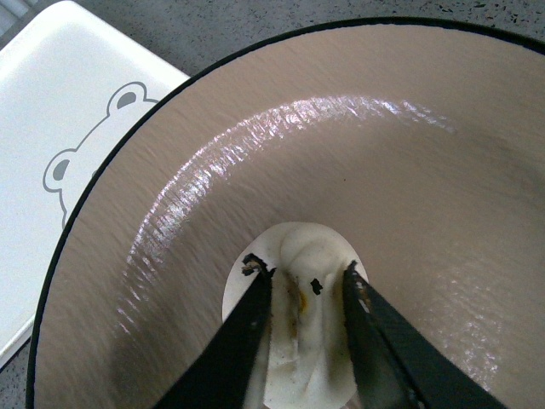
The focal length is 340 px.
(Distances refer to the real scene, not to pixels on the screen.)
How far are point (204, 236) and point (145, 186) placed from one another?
36 millimetres

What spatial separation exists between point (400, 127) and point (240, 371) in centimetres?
11.2

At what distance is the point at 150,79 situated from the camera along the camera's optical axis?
25.2 centimetres

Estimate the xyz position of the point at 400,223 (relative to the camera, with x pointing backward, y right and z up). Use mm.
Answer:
(-127, 48, -5)

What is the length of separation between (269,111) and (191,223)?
62 mm

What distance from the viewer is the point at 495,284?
0.110 metres

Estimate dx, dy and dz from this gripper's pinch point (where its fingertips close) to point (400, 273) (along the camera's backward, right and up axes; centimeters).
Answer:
(-2.0, 3.7, -0.1)

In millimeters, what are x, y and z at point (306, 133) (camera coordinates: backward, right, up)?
(-149, 15, 33)

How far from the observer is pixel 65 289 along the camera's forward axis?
138 mm

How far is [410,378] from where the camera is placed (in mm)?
60

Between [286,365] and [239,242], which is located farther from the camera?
[239,242]

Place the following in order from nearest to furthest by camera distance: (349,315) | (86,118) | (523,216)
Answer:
(349,315), (523,216), (86,118)

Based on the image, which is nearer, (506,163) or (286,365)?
(286,365)

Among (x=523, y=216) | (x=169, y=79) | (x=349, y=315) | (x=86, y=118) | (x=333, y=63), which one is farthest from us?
(x=86, y=118)

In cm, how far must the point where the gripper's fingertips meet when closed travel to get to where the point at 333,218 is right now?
4.3

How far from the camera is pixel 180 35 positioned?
0.262m

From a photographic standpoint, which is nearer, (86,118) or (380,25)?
(380,25)

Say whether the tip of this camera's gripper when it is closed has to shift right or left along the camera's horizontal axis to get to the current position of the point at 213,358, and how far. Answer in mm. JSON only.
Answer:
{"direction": "left", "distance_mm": 20}

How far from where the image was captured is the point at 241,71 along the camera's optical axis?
14.9 cm

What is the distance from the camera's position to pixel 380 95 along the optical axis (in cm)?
13.6

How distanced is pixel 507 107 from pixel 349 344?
0.094 m

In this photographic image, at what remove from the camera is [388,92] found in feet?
0.440

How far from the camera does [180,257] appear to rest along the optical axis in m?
0.151

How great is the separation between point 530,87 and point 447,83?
2.5 centimetres

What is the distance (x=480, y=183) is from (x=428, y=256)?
3.2 centimetres

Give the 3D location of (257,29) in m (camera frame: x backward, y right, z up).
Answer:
(-0.233, -0.010, 0.124)

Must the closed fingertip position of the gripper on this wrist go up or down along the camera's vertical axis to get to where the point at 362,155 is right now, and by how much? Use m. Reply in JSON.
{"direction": "up", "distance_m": 0.044}
